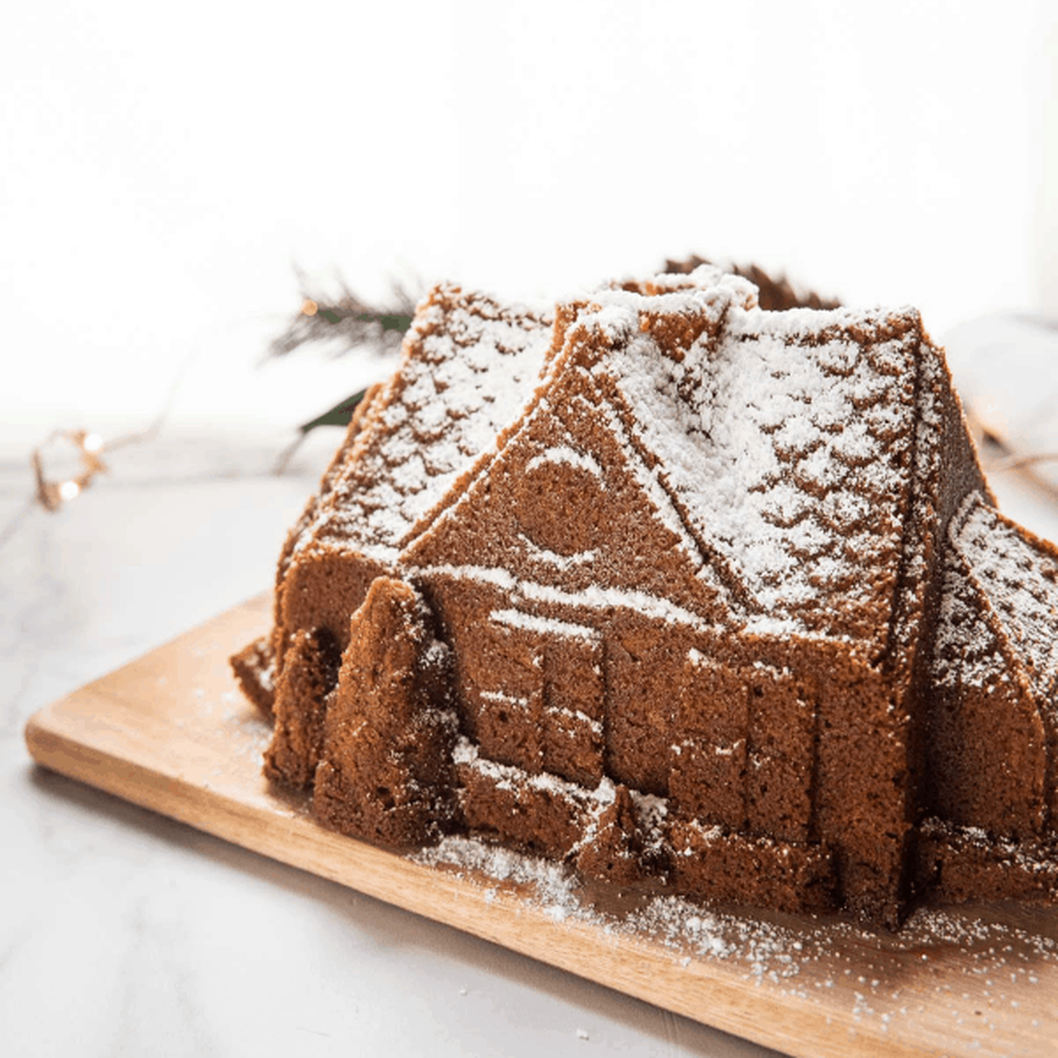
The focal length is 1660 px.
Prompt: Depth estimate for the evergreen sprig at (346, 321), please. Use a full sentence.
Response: By my estimate, the evergreen sprig at (346, 321) is 52.9 centimetres from the camera.

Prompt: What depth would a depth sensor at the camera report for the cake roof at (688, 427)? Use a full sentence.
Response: The depth of the cake roof at (688, 427) is 34.4 centimetres.

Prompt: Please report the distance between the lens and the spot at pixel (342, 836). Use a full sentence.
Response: The camera sees the spot at pixel (342, 836) at a depth of 36.5 centimetres.

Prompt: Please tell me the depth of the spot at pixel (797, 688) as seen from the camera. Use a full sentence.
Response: The spot at pixel (797, 688) appears at a camera distance of 32.3 centimetres.

